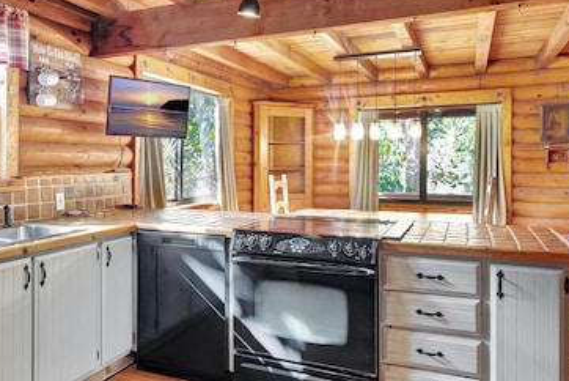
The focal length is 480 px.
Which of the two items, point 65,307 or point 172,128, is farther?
point 172,128

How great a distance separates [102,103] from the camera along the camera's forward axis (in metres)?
3.66

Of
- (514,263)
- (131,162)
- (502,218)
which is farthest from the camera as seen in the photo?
(502,218)

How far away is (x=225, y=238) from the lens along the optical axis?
2.84m

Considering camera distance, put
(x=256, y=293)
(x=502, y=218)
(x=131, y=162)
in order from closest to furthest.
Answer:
(x=256, y=293), (x=131, y=162), (x=502, y=218)

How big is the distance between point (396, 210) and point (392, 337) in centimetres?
401

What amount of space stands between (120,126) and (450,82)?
13.8ft

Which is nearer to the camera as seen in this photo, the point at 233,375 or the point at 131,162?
the point at 233,375

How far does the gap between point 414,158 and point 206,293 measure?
428 cm

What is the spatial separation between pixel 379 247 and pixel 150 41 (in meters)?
2.13

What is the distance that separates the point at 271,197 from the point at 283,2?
3190 mm

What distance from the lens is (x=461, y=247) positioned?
237 cm

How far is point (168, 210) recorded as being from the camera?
3.85m

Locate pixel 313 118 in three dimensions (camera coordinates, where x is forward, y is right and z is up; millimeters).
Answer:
(6786, 389, 1012)

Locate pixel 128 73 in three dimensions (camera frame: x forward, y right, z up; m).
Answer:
(3.93, -1.33, 0.99)

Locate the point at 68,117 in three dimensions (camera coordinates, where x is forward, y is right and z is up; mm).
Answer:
(3317, -1559, 526)

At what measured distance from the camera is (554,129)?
5.70 meters

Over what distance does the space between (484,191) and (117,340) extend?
4.62m

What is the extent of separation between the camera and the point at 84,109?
344 cm

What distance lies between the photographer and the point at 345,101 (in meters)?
6.62

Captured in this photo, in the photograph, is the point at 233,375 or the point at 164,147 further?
the point at 164,147

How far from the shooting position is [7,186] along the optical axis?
2830 millimetres

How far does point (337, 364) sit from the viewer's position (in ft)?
8.51
